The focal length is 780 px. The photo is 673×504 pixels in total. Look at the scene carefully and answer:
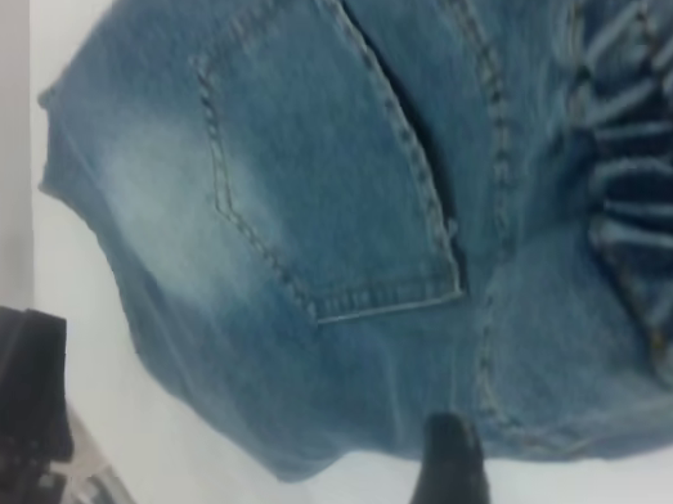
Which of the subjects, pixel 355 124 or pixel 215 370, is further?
pixel 215 370

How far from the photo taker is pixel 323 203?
0.28m

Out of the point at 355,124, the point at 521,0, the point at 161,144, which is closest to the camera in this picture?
the point at 521,0

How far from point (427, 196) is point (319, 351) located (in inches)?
4.67

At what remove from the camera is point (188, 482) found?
26.30 inches

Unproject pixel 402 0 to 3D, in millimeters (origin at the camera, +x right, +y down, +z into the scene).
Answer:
(17, -66, 206)

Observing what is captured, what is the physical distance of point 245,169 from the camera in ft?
1.03

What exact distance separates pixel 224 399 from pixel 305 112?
8.83 inches

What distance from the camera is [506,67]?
0.19 m

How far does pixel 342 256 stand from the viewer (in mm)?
283

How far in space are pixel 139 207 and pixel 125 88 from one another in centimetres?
7.2

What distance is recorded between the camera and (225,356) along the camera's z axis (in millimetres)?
410

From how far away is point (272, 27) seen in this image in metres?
0.26

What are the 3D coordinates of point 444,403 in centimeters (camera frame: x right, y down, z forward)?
(3.8, 5.3, 27.5)

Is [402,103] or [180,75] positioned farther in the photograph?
[180,75]

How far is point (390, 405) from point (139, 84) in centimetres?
18.2

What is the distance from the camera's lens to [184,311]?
43.2 centimetres

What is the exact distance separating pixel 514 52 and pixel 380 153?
0.07m

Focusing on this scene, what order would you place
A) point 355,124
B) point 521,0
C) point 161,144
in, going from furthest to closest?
1. point 161,144
2. point 355,124
3. point 521,0

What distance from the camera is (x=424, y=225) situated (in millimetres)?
238

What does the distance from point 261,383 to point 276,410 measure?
1.5 cm

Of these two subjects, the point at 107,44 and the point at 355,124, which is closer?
the point at 355,124

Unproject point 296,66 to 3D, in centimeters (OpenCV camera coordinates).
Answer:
(-1.3, -6.1, 25.7)
